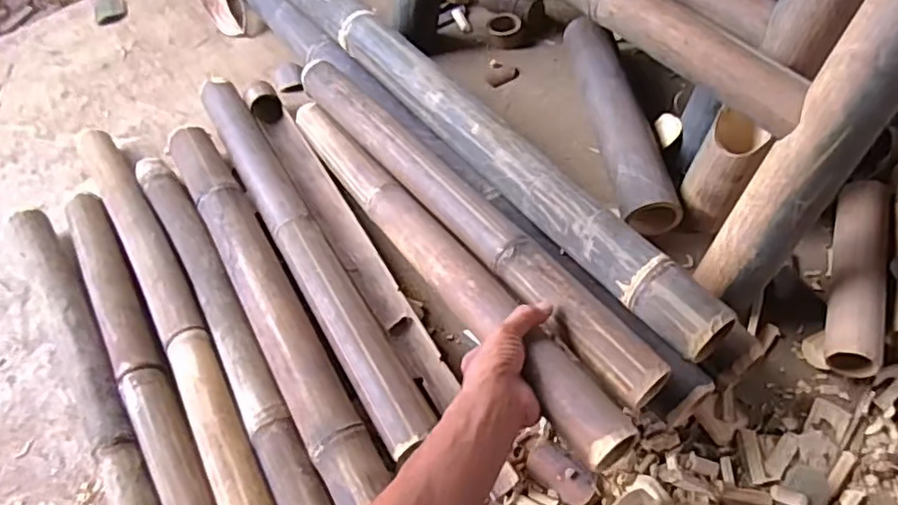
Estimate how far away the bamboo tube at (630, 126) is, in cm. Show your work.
Endpoints: (578, 16), (660, 235)
Real size: about 31.9 cm
Size in pixels = sqrt((660 - 578)^2 + (235 - 16)^2) = 234 px
Focal length: about 620 px
Depth = focal length * real size / size in pixels = 620 * 31.9 / 234 = 84.5 cm
